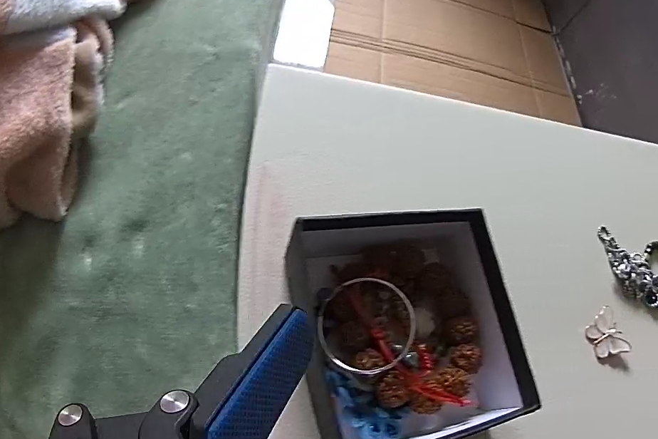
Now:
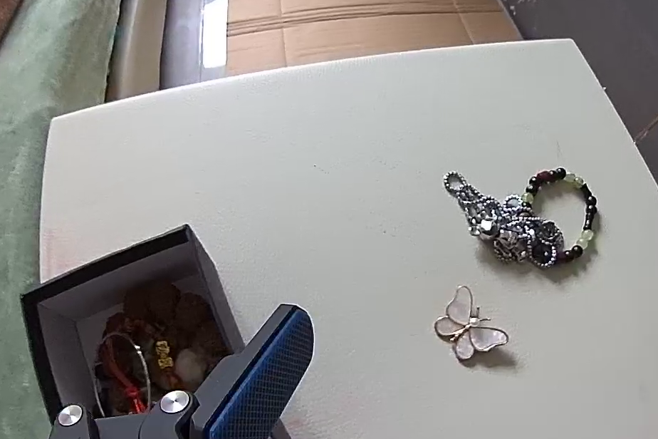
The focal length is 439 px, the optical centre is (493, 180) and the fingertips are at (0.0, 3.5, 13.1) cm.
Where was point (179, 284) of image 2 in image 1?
[427, 252]
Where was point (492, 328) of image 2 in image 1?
[621, 339]
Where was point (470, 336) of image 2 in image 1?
[607, 342]
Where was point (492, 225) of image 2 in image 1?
[626, 269]
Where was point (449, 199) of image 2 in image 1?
[599, 243]
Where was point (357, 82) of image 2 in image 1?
[519, 131]
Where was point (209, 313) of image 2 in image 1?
[452, 283]
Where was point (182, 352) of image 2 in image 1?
[416, 309]
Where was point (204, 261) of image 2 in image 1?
[484, 242]
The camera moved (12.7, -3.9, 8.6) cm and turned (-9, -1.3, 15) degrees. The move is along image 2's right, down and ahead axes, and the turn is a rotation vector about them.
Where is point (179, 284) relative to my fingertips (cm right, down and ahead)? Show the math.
Match in image 1: (427, 252)
Lens distortion: too large to triangulate
Estimated depth ≈ 17.0 cm
Right of the camera ≈ -15.4 cm
Down from the camera ≈ 5.1 cm
From the fingertips = (right, down, depth) - fingertips = (-15.4, 5.1, 17.0) - (0.0, 3.5, 13.1) = (-15.4, 1.6, 3.9) cm
Would the fingertips close on that exact spot? no
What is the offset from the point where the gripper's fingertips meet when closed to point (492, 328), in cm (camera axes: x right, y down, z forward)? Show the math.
Match in image 1: (621, 339)
Lens distortion: too large to triangulate
Estimated depth ≈ 23.3 cm
Right of the camera ≈ -0.1 cm
Down from the camera ≈ 8.2 cm
From the fingertips = (right, down, depth) - fingertips = (-0.1, 8.2, 23.3) - (0.0, 3.5, 13.1) = (-0.1, 4.7, 10.2) cm
Would the fingertips close on that exact spot? no
